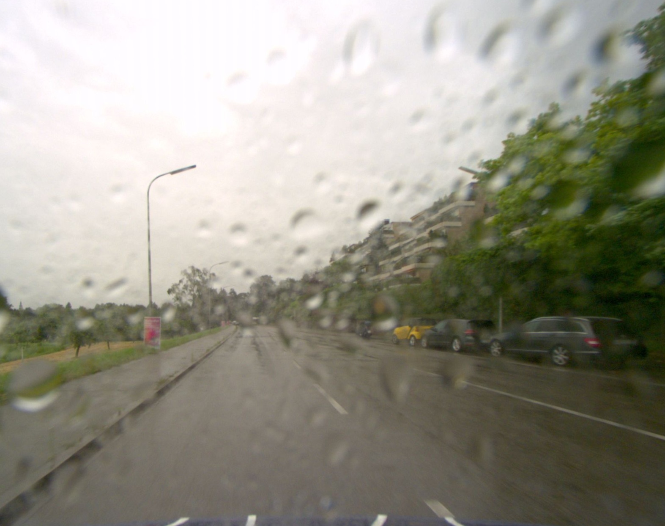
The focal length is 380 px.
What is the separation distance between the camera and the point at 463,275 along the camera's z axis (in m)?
23.3

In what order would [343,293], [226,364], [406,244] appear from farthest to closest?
[406,244] > [343,293] > [226,364]

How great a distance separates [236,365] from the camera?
43.2 feet

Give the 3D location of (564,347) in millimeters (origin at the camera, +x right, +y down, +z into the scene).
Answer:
(6473, 2539, 12497)

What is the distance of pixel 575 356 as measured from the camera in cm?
1213

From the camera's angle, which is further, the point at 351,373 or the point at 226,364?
the point at 226,364

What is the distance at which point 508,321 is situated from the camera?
2127cm

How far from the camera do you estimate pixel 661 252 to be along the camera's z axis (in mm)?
11029

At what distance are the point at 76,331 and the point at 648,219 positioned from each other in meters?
39.2

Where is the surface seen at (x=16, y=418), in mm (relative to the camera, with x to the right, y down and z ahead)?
(-5027, 2418, 4989)

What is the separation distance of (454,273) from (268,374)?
616 inches

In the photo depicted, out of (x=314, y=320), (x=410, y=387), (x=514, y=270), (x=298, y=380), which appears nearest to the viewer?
(x=410, y=387)

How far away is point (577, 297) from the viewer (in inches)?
816

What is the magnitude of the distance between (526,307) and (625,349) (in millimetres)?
8924

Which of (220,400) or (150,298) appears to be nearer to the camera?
(220,400)

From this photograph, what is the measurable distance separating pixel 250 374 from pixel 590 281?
1793cm

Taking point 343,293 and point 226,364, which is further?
point 343,293

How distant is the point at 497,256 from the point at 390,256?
48.1 meters

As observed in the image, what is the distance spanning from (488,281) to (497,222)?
5118mm

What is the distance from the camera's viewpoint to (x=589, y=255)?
19083mm

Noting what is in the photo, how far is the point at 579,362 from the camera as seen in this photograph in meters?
12.0

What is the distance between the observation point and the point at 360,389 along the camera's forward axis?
28.8 ft

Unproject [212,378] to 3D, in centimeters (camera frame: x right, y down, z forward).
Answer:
(-344, 327, 1030)
